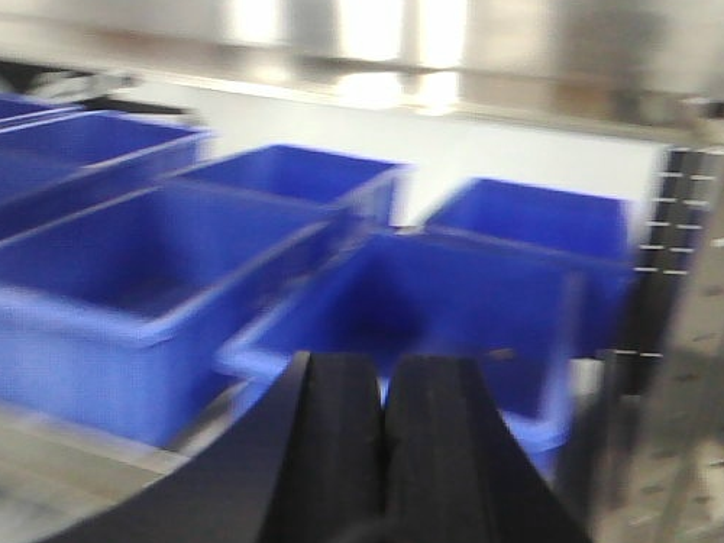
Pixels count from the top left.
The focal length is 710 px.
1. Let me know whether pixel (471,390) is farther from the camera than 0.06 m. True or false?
True
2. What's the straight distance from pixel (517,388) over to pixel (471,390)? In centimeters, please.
Around 104.7 cm
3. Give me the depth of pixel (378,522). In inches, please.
Around 3.3 in
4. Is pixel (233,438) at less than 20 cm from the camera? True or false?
True
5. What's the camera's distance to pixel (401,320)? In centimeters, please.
Around 127.9 cm
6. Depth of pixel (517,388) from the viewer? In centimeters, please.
Around 112.1 cm
